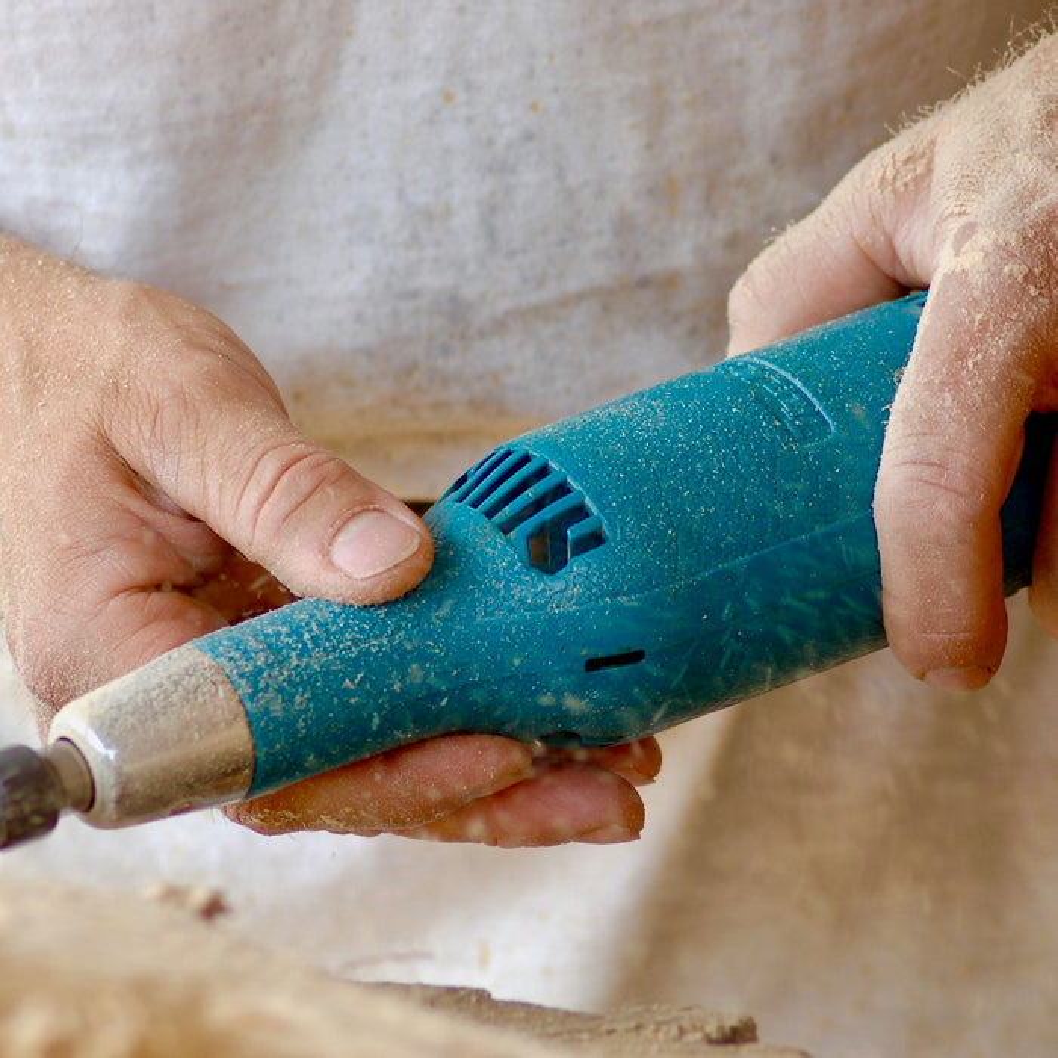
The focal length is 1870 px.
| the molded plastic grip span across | 62 mm |
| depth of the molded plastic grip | 354 mm |
